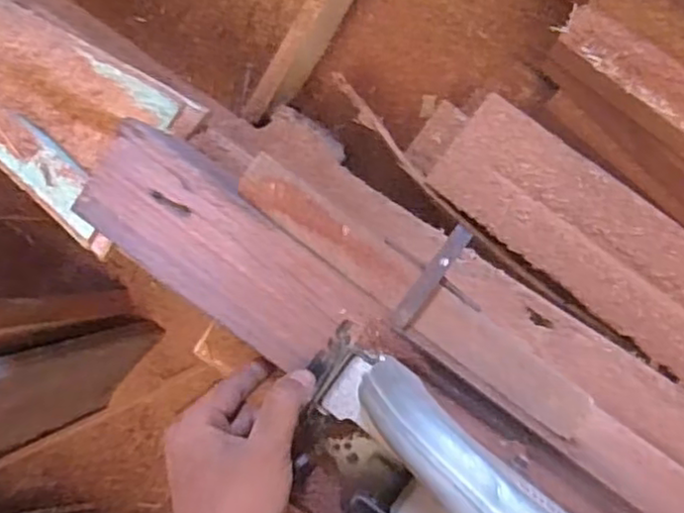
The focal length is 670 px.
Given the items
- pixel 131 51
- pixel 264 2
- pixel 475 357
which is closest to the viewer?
pixel 475 357

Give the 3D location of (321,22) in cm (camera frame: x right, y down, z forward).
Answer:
(-1.6, -24.4, 71.8)

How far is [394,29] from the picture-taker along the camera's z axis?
0.82m

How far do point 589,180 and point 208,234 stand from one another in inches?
14.26

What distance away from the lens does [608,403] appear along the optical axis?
22.01 inches

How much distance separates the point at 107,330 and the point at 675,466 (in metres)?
0.76

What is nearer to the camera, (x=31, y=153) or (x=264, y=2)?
(x=31, y=153)

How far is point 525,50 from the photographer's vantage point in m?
0.82

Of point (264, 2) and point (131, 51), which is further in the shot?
point (264, 2)

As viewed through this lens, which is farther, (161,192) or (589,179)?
(589,179)

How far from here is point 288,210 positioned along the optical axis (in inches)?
17.91

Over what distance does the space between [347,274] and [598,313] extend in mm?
289

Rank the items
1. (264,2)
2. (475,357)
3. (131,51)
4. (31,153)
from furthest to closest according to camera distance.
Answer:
(264,2)
(131,51)
(31,153)
(475,357)

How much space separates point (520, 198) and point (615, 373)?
0.18 metres

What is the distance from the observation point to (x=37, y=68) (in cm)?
55.9

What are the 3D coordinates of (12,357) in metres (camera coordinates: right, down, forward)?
(-0.373, 0.118, 0.834)

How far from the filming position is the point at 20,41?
554mm

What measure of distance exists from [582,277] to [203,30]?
2.640 feet

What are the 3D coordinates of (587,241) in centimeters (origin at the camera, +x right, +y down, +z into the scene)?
(23.4, -1.4, 60.8)

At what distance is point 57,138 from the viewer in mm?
577

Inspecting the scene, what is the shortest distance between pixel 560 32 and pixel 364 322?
15.20 inches

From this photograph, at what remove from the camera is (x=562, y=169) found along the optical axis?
2.024ft

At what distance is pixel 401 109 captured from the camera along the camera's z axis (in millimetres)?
844
